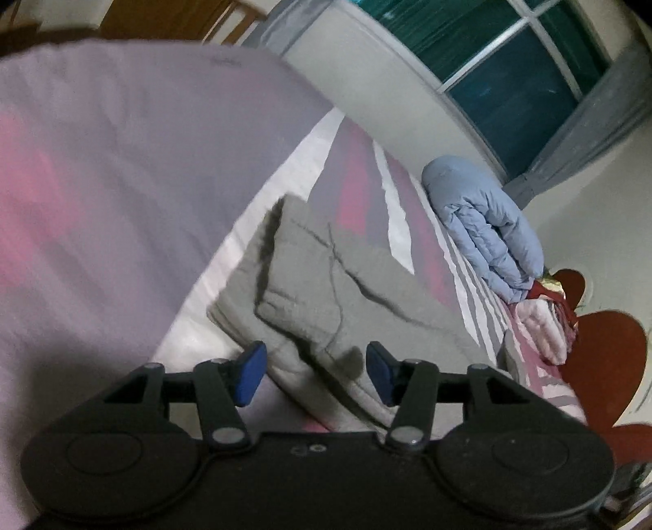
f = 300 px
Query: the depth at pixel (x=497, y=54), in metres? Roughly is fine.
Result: About 1.17 metres.
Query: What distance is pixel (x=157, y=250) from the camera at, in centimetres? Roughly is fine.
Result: About 16 centimetres.
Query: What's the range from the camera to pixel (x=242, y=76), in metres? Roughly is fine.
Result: About 0.49 metres.
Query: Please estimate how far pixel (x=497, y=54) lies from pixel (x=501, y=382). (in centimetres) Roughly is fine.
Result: About 197 centimetres.
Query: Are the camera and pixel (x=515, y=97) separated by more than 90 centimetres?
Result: Yes.
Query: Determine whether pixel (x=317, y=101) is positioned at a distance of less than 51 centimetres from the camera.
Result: No.
